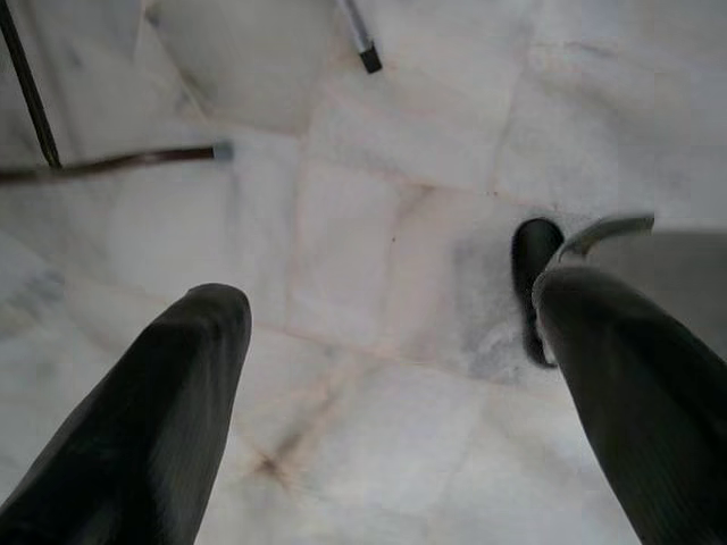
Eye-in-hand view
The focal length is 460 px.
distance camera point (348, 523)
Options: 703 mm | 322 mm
703 mm
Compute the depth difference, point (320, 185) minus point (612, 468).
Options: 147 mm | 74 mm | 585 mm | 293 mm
585 mm
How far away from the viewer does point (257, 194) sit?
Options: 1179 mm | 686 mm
686 mm
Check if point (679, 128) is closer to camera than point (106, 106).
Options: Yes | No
Yes
